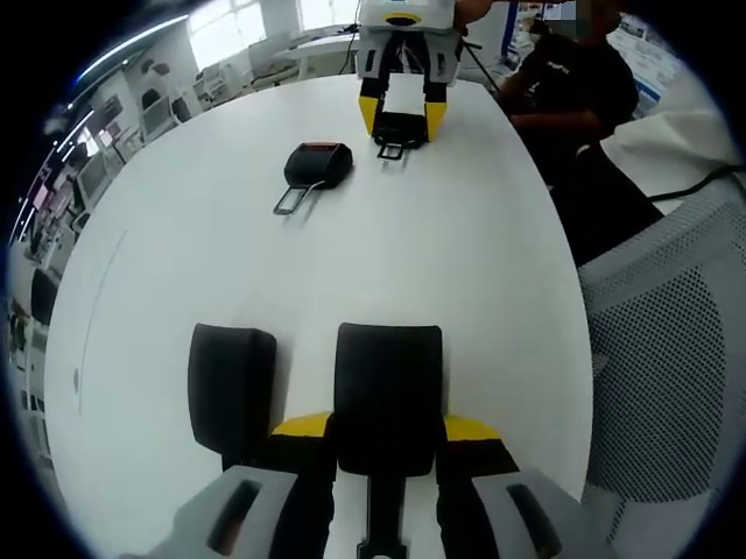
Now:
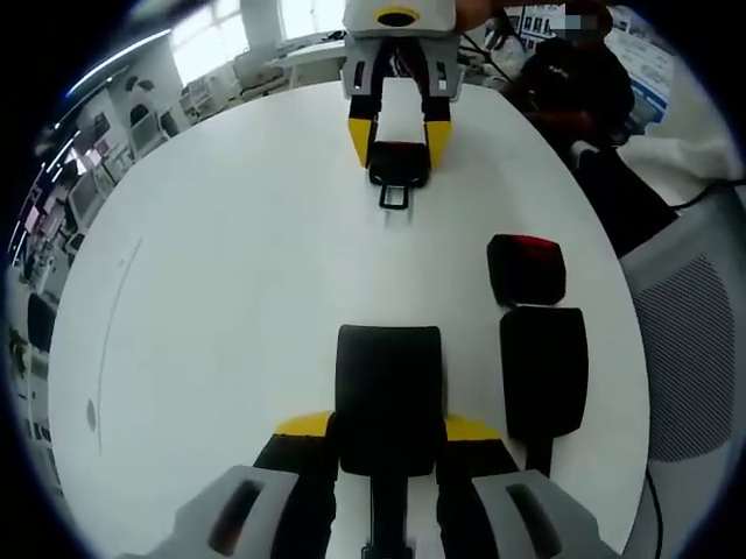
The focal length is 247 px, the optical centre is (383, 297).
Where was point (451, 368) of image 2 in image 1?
[299, 376]
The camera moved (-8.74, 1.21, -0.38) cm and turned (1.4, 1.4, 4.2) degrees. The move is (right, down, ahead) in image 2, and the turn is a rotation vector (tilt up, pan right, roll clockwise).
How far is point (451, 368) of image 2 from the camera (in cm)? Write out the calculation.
Match in image 1: (299, 376)
Lens distortion: small
With the camera's turn undone = (299, 376) rotated by (-1.4, -1.4, -4.2) degrees = (298, 390)
Shift in x = 298 - 451 = -153 px
Pixels from centre = 298 - 383 = -85 px
Depth = (focal length × move right - pixels from centre × move ahead) / shift = (247 × (-8.74) - (-85) × (-0.38)) / (-153) = (-2158.78 - 32.3) / (-153) = -2191.08 / (-153) = 14.3 cm
